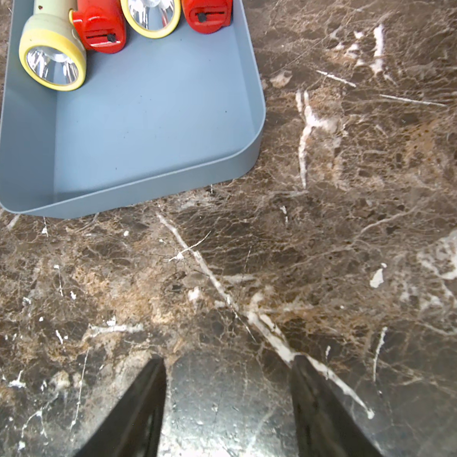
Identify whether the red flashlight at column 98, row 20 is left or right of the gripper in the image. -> left
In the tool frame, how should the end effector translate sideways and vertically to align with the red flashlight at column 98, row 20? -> left by 4 inches / up by 5 inches
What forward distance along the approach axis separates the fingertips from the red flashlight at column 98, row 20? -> 7 inches
